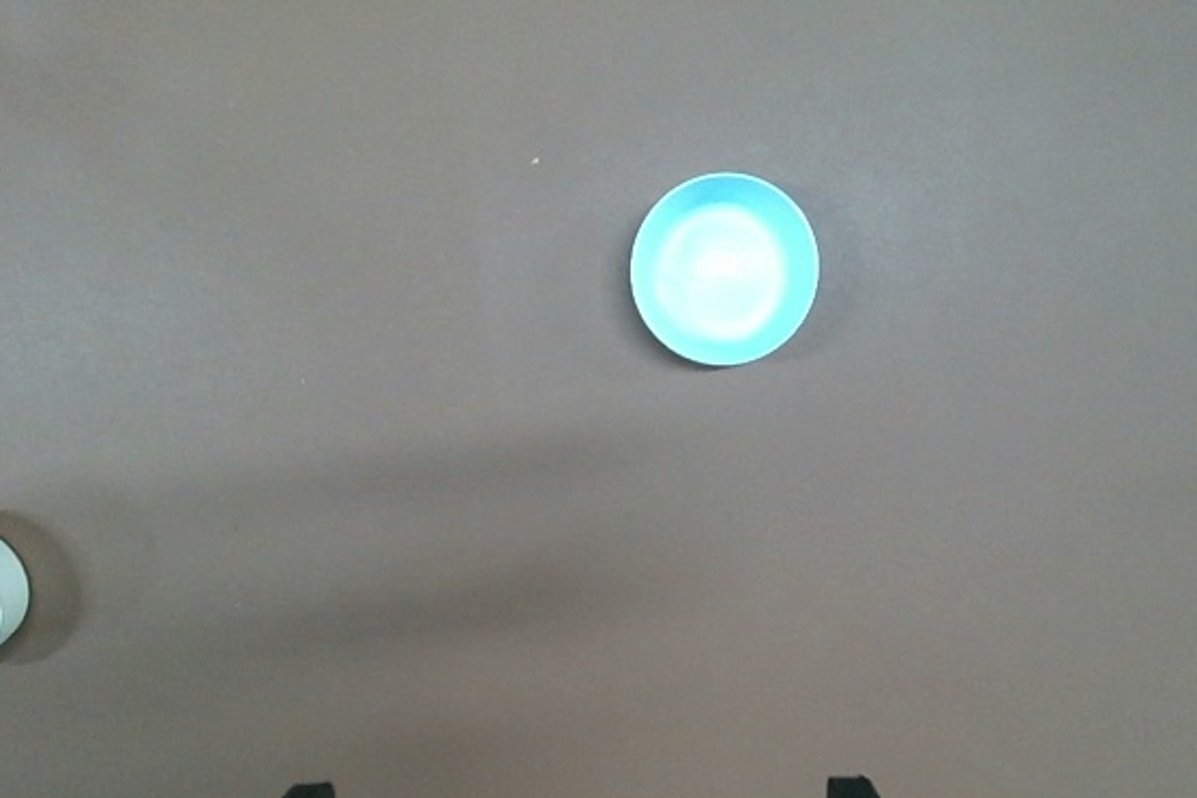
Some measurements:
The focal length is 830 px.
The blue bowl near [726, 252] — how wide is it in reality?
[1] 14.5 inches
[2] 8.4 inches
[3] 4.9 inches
[3]
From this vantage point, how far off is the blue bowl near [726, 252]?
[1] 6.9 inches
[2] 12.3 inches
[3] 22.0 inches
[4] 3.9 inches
[3]
